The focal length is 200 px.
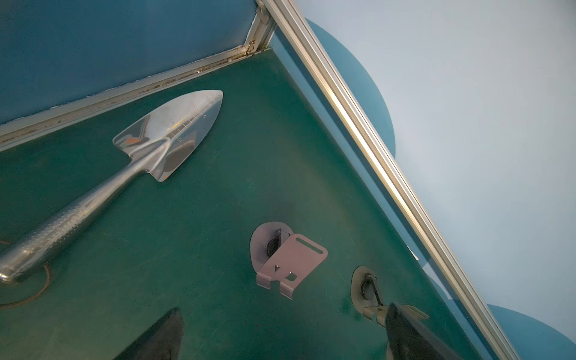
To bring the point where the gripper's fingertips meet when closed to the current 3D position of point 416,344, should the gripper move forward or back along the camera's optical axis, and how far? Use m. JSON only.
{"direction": "back", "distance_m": 0.022}

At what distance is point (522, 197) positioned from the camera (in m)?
0.325

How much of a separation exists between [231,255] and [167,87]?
24.0cm

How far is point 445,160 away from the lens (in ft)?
1.178

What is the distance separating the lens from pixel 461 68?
0.934 ft

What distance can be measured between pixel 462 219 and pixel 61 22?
0.626 meters

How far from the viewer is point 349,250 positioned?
393mm

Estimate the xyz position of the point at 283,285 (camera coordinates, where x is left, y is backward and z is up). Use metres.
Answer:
(-0.001, -0.267, -0.106)

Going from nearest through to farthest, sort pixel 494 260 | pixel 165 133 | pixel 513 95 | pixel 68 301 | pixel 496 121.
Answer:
pixel 68 301, pixel 165 133, pixel 513 95, pixel 496 121, pixel 494 260

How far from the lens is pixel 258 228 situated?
30.4 cm

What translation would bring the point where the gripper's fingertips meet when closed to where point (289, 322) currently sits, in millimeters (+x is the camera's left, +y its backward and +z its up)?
(-10, -202, -118)

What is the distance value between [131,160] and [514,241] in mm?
619

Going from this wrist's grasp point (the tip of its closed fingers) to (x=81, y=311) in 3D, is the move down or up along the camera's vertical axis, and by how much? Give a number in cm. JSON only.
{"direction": "down", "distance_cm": 4.8}

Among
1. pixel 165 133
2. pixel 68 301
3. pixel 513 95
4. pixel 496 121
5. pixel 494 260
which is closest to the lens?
pixel 68 301

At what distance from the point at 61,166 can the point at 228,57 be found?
0.294 m

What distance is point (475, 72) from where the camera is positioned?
0.279 meters

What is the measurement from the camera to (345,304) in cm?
35.9

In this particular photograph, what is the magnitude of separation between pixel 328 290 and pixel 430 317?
33.2 cm

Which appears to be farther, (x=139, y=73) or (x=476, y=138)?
(x=476, y=138)

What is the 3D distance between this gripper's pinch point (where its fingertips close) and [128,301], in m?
0.206

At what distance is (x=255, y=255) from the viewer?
0.292m

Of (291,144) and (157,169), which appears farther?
(291,144)

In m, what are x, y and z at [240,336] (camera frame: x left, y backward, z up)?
(0.055, -0.258, -0.163)

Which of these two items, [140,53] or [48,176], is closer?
[48,176]

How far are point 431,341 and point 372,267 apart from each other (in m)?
0.382

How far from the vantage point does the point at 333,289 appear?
352 millimetres

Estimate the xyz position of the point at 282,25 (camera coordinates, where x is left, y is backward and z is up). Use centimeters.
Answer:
(0.1, -33.7, 27.2)
